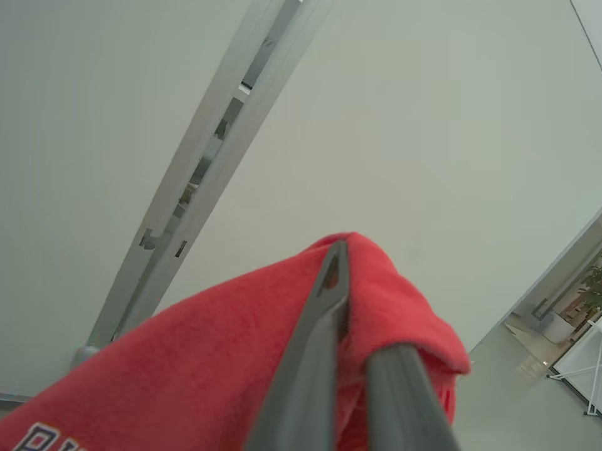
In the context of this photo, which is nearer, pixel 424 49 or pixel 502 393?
pixel 424 49

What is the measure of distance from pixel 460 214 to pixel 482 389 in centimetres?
195.2

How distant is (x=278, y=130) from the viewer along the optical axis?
510 millimetres

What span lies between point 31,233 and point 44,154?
0.418 feet

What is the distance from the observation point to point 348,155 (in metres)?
0.556

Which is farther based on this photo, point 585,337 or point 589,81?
point 585,337

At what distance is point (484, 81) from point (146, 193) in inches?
24.75

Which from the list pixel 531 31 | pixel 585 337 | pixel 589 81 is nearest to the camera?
pixel 531 31

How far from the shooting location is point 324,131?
52.7 centimetres

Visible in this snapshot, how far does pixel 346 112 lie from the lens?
0.518 metres

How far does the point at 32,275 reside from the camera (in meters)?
0.525

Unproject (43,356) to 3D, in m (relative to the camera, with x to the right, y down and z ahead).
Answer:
(-0.463, 0.236, 0.597)

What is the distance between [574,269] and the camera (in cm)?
349.3

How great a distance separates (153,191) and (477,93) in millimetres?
603

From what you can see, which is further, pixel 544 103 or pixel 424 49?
pixel 544 103

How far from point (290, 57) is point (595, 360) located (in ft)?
12.699

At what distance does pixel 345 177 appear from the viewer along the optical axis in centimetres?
57.5

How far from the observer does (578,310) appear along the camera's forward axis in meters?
3.371

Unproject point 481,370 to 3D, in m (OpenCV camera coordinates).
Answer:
(1.383, 1.118, 2.201)

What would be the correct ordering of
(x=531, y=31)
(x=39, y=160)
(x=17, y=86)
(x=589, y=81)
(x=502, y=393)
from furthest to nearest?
(x=502, y=393), (x=589, y=81), (x=531, y=31), (x=39, y=160), (x=17, y=86)

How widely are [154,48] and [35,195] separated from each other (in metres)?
0.270

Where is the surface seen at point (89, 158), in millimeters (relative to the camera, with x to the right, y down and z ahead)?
(-297, -96, 469)

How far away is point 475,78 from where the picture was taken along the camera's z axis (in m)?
0.536
